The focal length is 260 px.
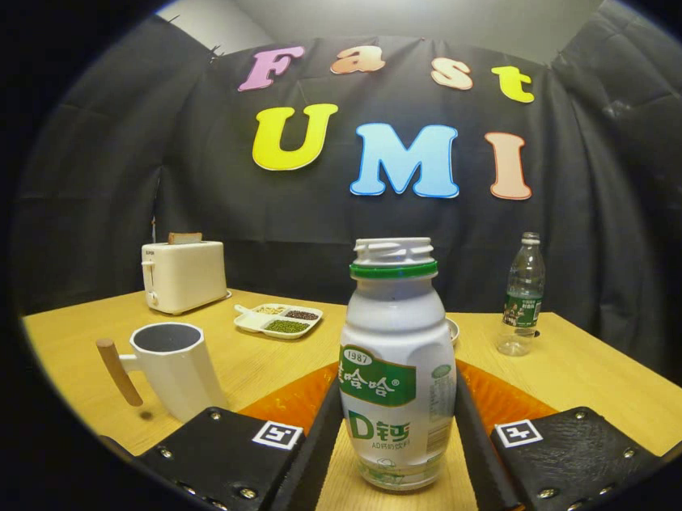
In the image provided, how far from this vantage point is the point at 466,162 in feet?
2.41

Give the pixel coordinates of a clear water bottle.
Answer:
(523, 296)

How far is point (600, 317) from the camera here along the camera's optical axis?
50.2 cm

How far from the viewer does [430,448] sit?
0.310 feet

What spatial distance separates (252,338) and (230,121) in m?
0.92

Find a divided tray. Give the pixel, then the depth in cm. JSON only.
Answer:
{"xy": [279, 319], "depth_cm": 50.0}

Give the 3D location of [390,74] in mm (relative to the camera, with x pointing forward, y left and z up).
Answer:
(768, -134, 784)

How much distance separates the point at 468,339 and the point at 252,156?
35.65 inches

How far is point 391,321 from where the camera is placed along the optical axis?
9.8 cm

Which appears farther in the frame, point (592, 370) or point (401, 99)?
point (401, 99)

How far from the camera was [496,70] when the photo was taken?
698mm

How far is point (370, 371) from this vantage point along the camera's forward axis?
9.7 centimetres

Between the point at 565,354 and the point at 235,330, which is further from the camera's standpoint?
the point at 235,330

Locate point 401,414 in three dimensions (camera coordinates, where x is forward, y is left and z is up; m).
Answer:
(0.092, -0.022, -0.078)

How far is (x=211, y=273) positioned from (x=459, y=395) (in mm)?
648

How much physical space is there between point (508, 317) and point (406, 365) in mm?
343

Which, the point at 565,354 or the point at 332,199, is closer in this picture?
the point at 565,354

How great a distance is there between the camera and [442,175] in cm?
74.8

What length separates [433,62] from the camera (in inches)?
29.15

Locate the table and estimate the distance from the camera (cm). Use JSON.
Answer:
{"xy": [589, 370], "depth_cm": 21.7}

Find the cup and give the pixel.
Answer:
[172, 366]

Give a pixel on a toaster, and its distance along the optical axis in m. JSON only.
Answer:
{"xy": [183, 275], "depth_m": 0.523}
